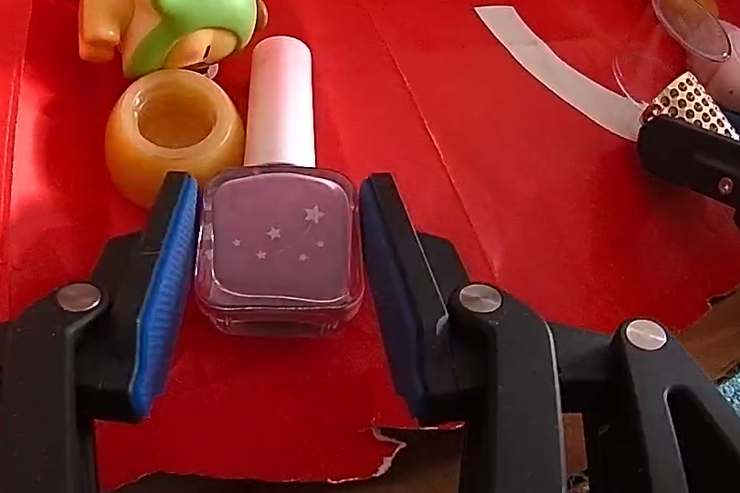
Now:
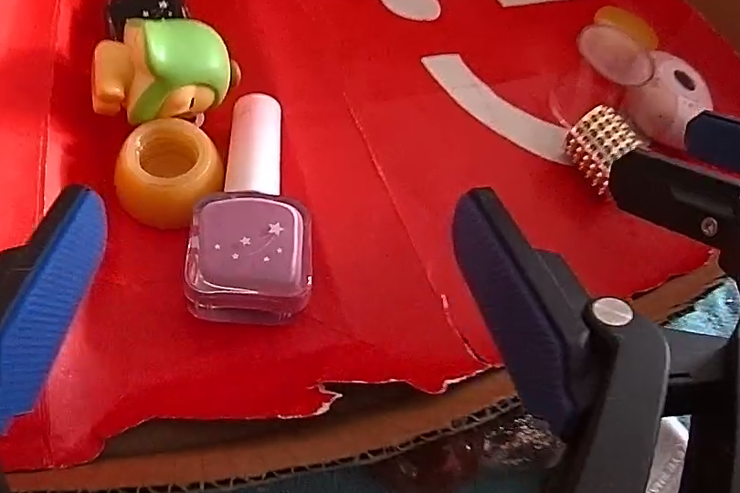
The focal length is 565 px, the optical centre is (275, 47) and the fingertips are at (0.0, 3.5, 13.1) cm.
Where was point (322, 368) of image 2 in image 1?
[374, 402]
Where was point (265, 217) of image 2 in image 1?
[299, 199]
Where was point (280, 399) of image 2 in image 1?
[325, 451]
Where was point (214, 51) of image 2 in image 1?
out of view
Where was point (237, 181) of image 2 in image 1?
[261, 151]
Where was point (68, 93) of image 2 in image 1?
[49, 35]
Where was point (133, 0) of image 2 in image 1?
out of view
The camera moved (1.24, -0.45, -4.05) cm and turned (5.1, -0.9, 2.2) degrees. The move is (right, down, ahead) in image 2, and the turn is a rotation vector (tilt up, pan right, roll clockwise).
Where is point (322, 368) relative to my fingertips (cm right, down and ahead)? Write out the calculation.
In image 1: (374, 402)
Lens distortion: significant, but it mostly cancels in the depth
Corrected for the turn = (374, 402) rotated by (-5.1, 0.9, -2.2) degrees = (405, 473)
Parallax in y = 473 - 368 = 105 px
Pixels from centre = 473 - 47 = 426 px
Depth = (focal length × move down - pixels from centre × move ahead) / parallax = (565 × (-0.45) - 426 × (-4.05)) / 105 = (-254.25 - (-1725.3)) / 105 = 1471.05 / 105 = 14.0 cm
Right of the camera ≈ 1.3 cm
Down from the camera ≈ 9.0 cm
Offset = (right, down, depth) - fingertips = (1.3, 9.0, 14.0) - (0.0, 3.5, 13.1) = (1.3, 5.5, 0.9) cm
If I closed now, would that point be between the fingertips? no
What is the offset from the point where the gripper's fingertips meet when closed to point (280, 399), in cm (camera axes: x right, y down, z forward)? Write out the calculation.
In image 1: (325, 451)
Lens distortion: too large to triangulate
Depth by eye ≈ 11.8 cm
Right of the camera ≈ 0.1 cm
Down from the camera ≈ 8.6 cm
Offset = (right, down, depth) - fingertips = (0.1, 8.6, 11.8) - (0.0, 3.5, 13.1) = (0.1, 5.1, -1.3) cm
If I closed now, would that point be between the fingertips? no
